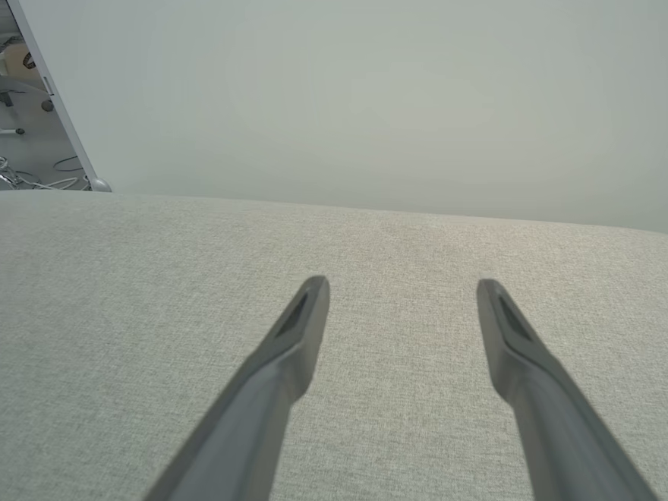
Pixel column 589, row 96 is it farther from camera than pixel column 69, row 2?
A. No
B. Yes
A. No
From the camera, how far is the pale wall panel at column 390, row 96?
A. 12.0 centimetres
B. 57.2 centimetres
C. 26.2 centimetres
B. 57.2 centimetres
What is the Euclidean distance between the pale wall panel at column 390, row 96 and pixel column 623, row 148?
A. 112.9 centimetres
B. 64.0 centimetres
C. 20.6 centimetres
D. 36.3 centimetres
D. 36.3 centimetres
How far is pixel column 623, row 148 from me, looking through this camera?
A. 89.4 centimetres
B. 49.8 centimetres
B. 49.8 centimetres
I want to know how far pixel column 580, row 322 is from the camera.
A. 89.9 centimetres
B. 60.8 centimetres
C. 27.9 centimetres
D. 41.2 centimetres
C. 27.9 centimetres
How far back from the lens is pixel column 140, row 10?
A. 34.2 centimetres
B. 62.5 centimetres
C. 208.7 centimetres
D. 114.2 centimetres
B. 62.5 centimetres
